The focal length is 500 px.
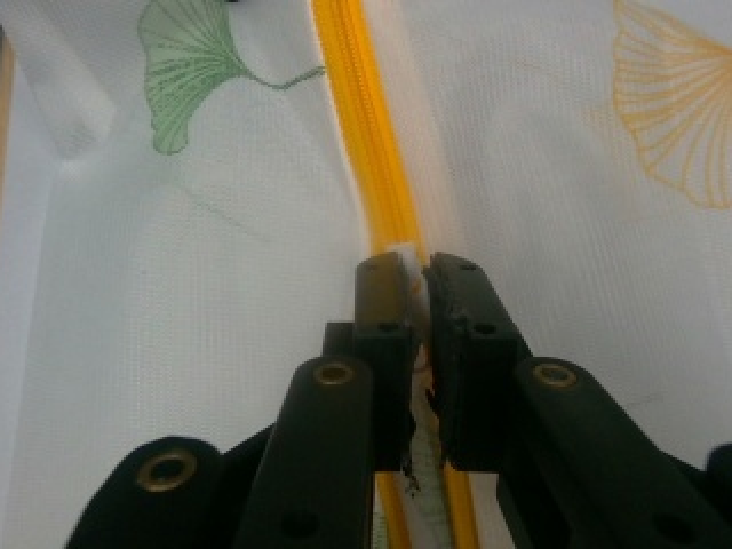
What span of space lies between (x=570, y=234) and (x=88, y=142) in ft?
0.449

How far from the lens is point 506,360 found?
7.6 centimetres

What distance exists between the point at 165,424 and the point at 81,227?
60mm

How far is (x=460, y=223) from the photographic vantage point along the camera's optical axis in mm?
129

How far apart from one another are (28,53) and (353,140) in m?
0.104

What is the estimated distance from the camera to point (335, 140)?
13.3cm

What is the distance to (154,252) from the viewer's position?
12.5 centimetres

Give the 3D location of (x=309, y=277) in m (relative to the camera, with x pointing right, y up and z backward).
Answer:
(-0.014, -0.001, -0.123)

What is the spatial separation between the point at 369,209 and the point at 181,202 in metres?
0.050

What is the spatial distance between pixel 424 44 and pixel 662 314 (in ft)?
0.329

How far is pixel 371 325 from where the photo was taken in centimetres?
8.0

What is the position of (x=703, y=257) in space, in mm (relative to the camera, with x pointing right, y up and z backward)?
(84, 4, -123)

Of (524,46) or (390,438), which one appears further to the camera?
(524,46)

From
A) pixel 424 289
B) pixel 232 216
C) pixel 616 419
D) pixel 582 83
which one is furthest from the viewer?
pixel 582 83

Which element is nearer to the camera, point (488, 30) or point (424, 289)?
point (424, 289)

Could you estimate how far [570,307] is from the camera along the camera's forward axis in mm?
117

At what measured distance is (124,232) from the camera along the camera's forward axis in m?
0.129

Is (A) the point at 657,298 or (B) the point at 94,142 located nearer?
(A) the point at 657,298

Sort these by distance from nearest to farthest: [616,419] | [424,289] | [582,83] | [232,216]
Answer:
[616,419] < [424,289] < [232,216] < [582,83]

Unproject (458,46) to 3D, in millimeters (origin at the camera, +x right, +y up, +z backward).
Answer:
(29, 70, -153)

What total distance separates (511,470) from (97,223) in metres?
0.117

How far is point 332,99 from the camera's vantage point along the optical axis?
0.134 meters

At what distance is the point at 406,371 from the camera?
7.9 cm
